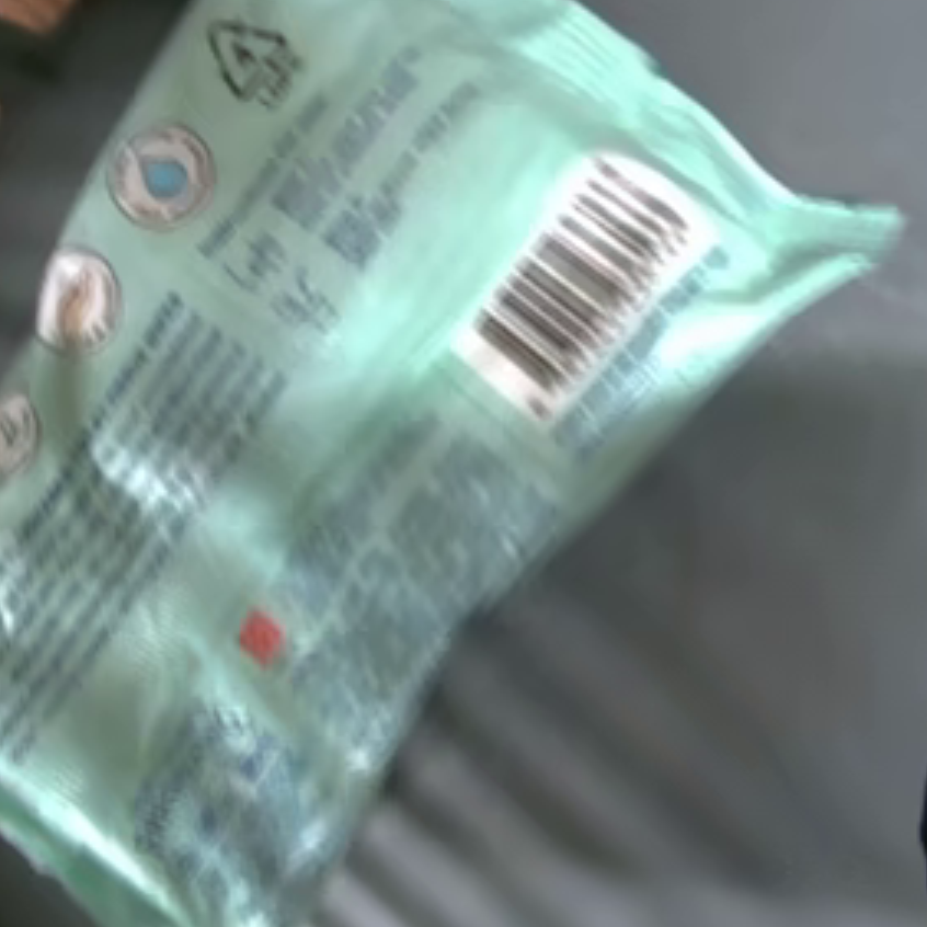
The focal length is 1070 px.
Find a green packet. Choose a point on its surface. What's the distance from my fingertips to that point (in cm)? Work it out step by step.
Where the fingertips would meet: at (340, 763), depth ≈ 9.5 cm
Green packet: at (428, 254), depth ≈ 12.0 cm
Forward = object depth − fingertip depth = 12.0 − 9.5 = 2.5 cm
Right of the fingertips ≈ 1.0 cm
Down from the fingertips ≈ -4.8 cm
Total distance = √(forward² + right² + down²) = √(2.5² + 1.0² + (-4.8)²) = 5.5 cm
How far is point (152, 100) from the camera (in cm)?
12.9
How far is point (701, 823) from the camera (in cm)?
14.4
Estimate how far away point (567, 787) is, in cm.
14.8
